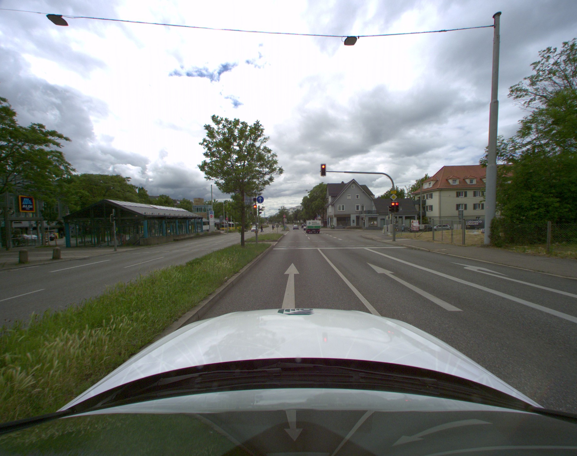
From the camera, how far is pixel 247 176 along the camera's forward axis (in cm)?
993

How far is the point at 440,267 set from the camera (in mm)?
7547

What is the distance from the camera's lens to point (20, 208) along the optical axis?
24457 mm

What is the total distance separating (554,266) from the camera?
6.98m

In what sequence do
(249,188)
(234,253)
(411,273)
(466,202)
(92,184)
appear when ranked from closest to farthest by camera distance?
(411,273), (234,253), (249,188), (92,184), (466,202)

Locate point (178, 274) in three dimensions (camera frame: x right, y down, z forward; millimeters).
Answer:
(-2964, 1213, 5594)

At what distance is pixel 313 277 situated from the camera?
651 centimetres

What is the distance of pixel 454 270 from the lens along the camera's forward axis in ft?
22.9

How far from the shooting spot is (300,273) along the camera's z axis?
22.2ft

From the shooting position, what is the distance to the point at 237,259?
7.67 meters

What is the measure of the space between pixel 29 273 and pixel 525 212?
22876mm

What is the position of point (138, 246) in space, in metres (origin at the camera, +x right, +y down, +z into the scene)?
(-14.51, 1.87, 20.30)

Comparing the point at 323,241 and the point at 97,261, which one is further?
the point at 323,241

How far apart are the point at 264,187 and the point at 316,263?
297 inches

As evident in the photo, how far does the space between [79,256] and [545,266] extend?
77.2 feet

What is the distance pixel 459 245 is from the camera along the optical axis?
488 inches

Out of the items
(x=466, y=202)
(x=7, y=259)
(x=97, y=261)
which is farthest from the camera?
(x=466, y=202)

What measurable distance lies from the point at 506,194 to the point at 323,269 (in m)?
11.4

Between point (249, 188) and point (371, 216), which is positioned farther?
point (371, 216)

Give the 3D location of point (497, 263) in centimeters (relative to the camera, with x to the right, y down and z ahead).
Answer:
(753, 133, 793)

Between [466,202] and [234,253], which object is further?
[466,202]

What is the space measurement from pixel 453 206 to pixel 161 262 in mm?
57503

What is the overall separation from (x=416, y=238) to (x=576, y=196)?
341 inches
